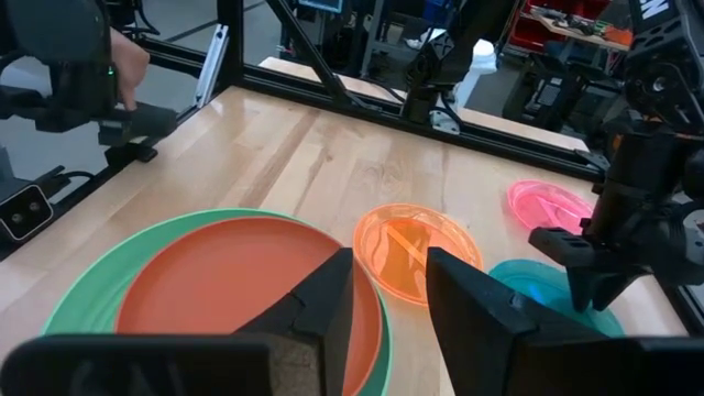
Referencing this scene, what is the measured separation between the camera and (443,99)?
0.663 meters

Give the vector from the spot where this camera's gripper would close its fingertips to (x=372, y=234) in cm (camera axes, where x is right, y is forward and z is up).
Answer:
(1.2, 33.3, -2.4)

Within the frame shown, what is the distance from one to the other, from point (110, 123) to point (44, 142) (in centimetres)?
13.1

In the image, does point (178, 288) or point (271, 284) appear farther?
point (271, 284)

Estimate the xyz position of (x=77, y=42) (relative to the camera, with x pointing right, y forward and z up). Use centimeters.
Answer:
(-23.5, 30.0, 13.4)

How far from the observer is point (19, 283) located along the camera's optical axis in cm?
31.5

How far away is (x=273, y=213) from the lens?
1.182 feet

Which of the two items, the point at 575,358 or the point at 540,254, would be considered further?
the point at 540,254

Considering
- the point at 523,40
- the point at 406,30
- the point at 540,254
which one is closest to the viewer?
the point at 540,254

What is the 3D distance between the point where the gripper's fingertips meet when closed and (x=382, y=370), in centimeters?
19.8

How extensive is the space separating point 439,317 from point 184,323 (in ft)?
0.817

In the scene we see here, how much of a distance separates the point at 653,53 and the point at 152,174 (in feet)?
1.799

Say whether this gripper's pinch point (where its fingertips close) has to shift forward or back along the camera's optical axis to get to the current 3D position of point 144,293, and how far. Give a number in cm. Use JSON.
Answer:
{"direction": "forward", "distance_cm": 16.2}

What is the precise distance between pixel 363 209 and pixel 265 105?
0.309m

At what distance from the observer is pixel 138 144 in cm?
48.5

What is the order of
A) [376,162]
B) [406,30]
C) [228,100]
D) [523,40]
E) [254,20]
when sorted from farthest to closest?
[523,40] → [254,20] → [406,30] → [228,100] → [376,162]

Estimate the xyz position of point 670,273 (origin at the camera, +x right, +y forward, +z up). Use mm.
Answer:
(282, 314, -65)

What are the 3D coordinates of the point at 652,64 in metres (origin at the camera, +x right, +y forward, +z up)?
(0.260, 0.307, 0.118)

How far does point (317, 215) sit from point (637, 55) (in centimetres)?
36.3

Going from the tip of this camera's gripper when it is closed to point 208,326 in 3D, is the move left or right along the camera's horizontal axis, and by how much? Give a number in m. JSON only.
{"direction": "left", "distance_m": 0.127}

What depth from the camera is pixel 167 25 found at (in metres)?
3.095

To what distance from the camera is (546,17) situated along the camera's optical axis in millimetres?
2774

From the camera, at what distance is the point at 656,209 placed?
0.318 metres

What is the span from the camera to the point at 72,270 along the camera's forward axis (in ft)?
1.095

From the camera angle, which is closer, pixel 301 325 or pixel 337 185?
pixel 301 325

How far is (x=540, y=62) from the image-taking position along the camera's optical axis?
107.08 inches

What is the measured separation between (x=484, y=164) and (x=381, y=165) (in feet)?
0.658
